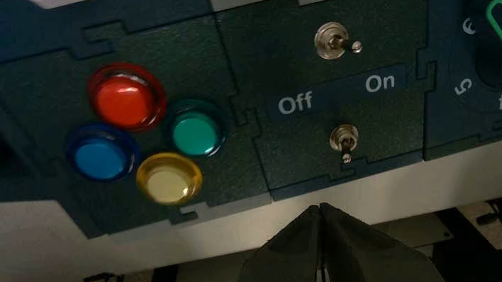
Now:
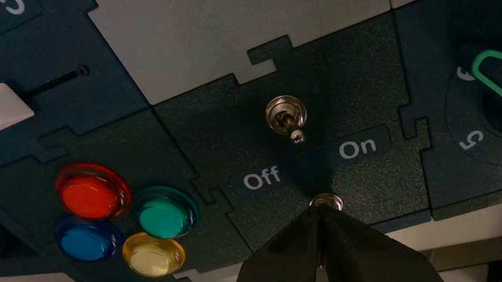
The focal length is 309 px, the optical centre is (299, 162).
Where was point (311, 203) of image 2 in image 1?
[332, 135]
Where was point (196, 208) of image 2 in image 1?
[228, 128]
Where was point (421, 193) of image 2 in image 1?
[419, 133]
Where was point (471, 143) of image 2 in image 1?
[462, 89]
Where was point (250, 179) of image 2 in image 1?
[285, 103]
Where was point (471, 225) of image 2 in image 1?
[426, 197]
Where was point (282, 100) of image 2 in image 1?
[333, 25]
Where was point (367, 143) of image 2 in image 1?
[388, 79]
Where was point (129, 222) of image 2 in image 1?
[156, 137]
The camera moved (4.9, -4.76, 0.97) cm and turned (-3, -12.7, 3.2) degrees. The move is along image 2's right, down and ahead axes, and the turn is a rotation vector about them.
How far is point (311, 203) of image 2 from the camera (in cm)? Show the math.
Same point in image 1: (332, 135)
Lens distortion: small
Without the rotation = (332, 135) rotated by (3, 12.7, -3.2) degrees = (402, 113)
Disparity in x = 402 − 311 = 91 px
Pixels from centre = 402 − 299 = 103 px
Depth = (focal length × move right − pixels from centre × move ahead) / disparity = (309 × 4.9 − 103 × 0.97) / 91 = (1514.1 − 99.91) / 91 = 1414.19 / 91 = 15.5 cm
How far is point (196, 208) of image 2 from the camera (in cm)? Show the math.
Same point in image 1: (228, 128)
Lens distortion: small
Without the rotation = (228, 128) rotated by (3, 12.7, -3.2) degrees = (295, 115)
Disparity in x = 295 − 196 = 99 px
Pixels from centre = 295 − 299 = -4 px
Depth = (focal length × move right − pixels from centre × move ahead) / disparity = (309 × 4.9 − (-4) × 0.97) / 99 = (1514.1 − (-3.88)) / 99 = 1517.98 / 99 = 15.3 cm
